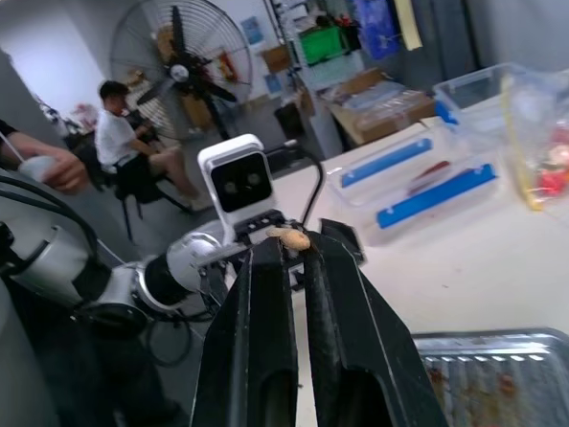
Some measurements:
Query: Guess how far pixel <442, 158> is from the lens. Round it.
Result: Approximately 24 inches.
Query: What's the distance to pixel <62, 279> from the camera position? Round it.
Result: Approximately 13 inches.
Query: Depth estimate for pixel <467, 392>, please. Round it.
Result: Approximately 11 inches.
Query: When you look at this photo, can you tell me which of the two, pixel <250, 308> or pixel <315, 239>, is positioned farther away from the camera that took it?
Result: Pixel <315, 239>.
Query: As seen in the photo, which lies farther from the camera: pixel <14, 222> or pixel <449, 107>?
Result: Pixel <449, 107>.
